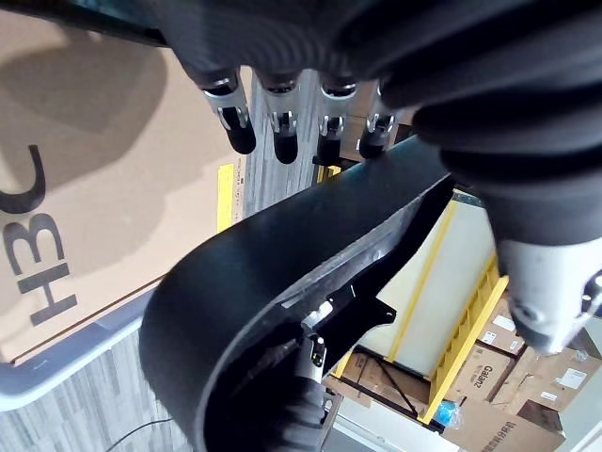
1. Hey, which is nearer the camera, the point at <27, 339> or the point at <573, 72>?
the point at <573, 72>
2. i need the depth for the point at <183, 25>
about 6.7 centimeters
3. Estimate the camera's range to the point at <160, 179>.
about 33.6 centimeters
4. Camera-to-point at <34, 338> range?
about 26.5 centimeters
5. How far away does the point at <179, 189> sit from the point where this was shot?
about 35.9 centimeters
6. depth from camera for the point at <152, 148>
about 31.9 centimeters
